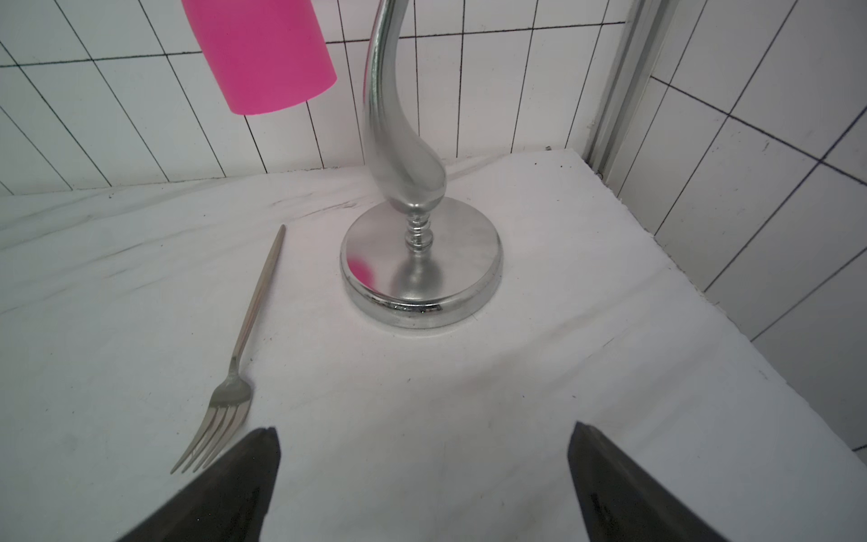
1. Can you tell how far the fork is from the camera?
A. 0.11 m B. 0.20 m
B
2. Which way is the fork from the gripper, left or right?
A. left B. right
A
